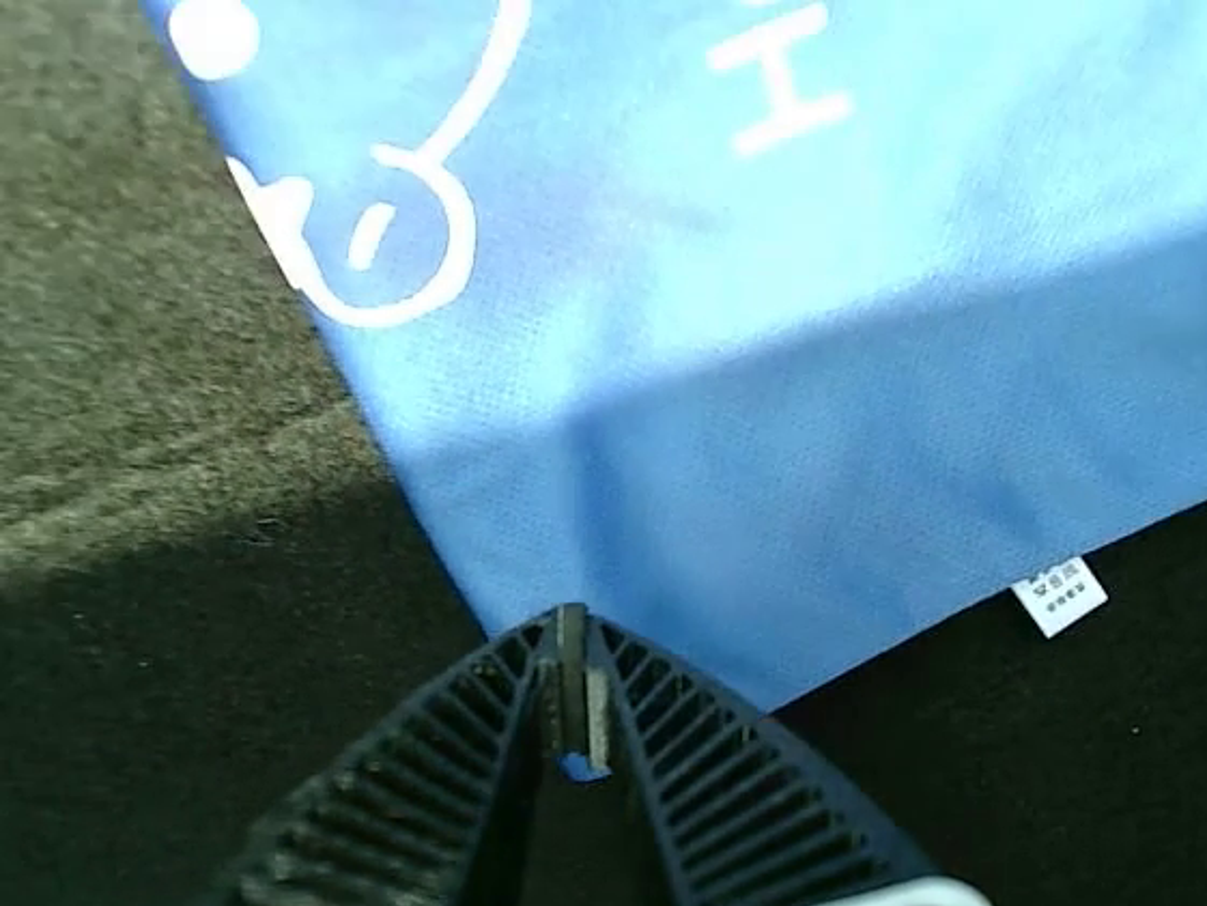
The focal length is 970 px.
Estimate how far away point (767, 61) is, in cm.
16.4
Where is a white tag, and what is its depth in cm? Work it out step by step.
Location: (1055, 597)
Opposite edges: (1029, 614), (1091, 572)
Span in the image = sqrt((1091 - 1029)**2 + (614 - 572)**2) = 75 px
True span ~ 1.5 cm
Depth = focal length * true span / span in the image = 970 * 1.5 / 75 = 19.4 cm
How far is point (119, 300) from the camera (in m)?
0.168
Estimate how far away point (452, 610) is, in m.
0.191
